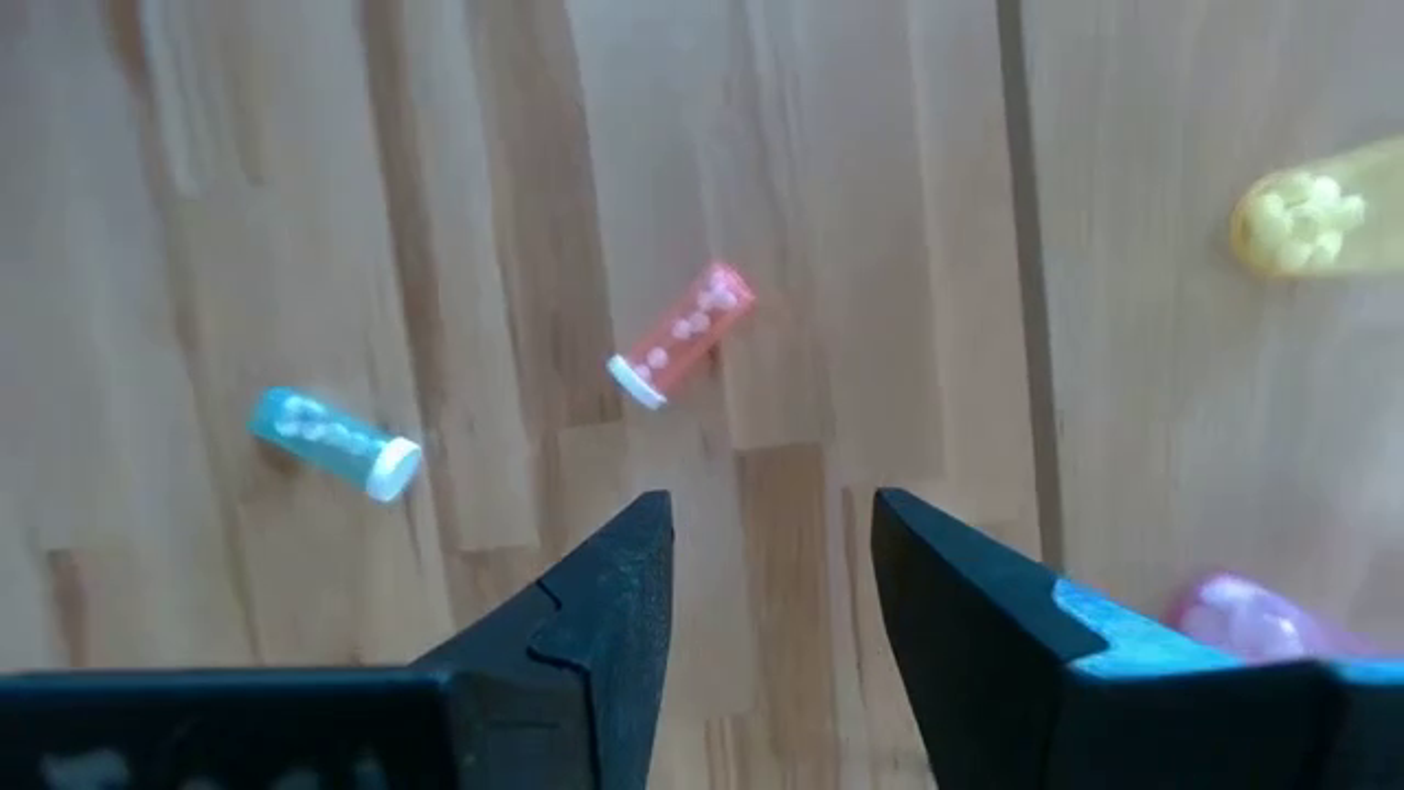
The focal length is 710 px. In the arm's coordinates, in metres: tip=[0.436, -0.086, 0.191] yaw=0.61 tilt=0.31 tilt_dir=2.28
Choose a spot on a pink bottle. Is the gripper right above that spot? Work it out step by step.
Pink bottle: pixel (650, 369)
Going straight down, the gripper lands at: (756, 413)
Error right in the image ≈ -0.044 m
Error up in the image ≈ 0.020 m
Image right, in the arm's axes = (cos(yaw), sin(yaw)) = (cos(0.61), sin(0.61)) = (0.820, 0.573)
Image up, in the arm's axes = (-sin(yaw), cos(yaw)) = (-0.573, 0.820)
Move = error right * image right + error up * image up = -0.044 * (0.820, 0.573) + 0.020 * (-0.573, 0.820) = (-0.048, -0.009) m
New position = tip + move = (0.436, -0.086) + (-0.048, -0.009) = (0.388, -0.095) m
Length of the move = sqrt((-0.048)^2 + (-0.009)^2) = 0.049 m
Lined up (within 0.02 m)? 0.049 >= 0.02, so no
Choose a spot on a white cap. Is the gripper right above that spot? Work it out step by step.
White cap: pixel (398, 461)
Going straight down, the gripper lands at: (756, 413)
Error right in the image ≈ -0.149 m
Error up in the image ≈ -0.019 m
Image right, in the arm's axes = (cos(yaw), sin(yaw)) = (cos(0.61), sin(0.61)) = (0.820, 0.573)
Image up, in the arm's axes = (-sin(yaw), cos(yaw)) = (-0.573, 0.820)
Move = error right * image right + error up * image up = -0.149 * (0.820, 0.573) + (-0.019) * (-0.573, 0.820) = (-0.111, -0.101) m
New position = tip + move = (0.436, -0.086) + (-0.111, -0.101) = (0.325, -0.187) m
Length of the move = sqrt((-0.111)^2 + (-0.101)^2) = 0.150 m
Lined up (within 0.02 m)? 0.150 >= 0.02, so no
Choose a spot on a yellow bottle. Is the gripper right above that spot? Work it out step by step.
Yellow bottle: pixel (1319, 229)
Going straight down, the gripper lands at: (756, 413)
Error right in the image ≈ 0.112 m
Error up in the image ≈ 0.051 m
Image right, in the arm's axes = (cos(yaw), sin(yaw)) = (cos(0.61), sin(0.61)) = (0.820, 0.573)
Image up, in the arm's axes = (-sin(yaw), cos(yaw)) = (-0.573, 0.820)
Move = error right * image right + error up * image up = 0.112 * (0.820, 0.573) + 0.051 * (-0.573, 0.820) = (0.063, 0.106) m
New position = tip + move = (0.436, -0.086) + (0.063, 0.106) = (0.499, 0.020) m
Length of the move = sqrt(0.063^2 + 0.106^2) = 0.123 m
Lined up (within 0.02 m)? 0.123 >= 0.02, so no
